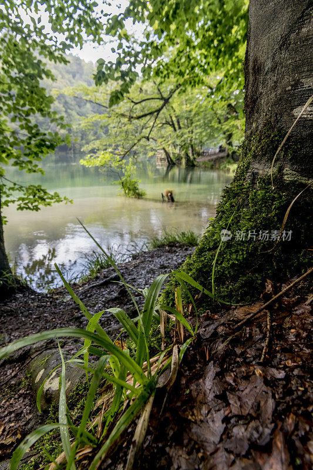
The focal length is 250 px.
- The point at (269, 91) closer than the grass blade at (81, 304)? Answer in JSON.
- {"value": false}
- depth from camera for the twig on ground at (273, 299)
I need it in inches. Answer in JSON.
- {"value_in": 19.5}
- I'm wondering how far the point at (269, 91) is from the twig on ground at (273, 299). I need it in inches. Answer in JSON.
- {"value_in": 18.7}
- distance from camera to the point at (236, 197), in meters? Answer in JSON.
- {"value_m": 0.637}
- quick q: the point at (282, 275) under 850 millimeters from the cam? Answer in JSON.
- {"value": true}
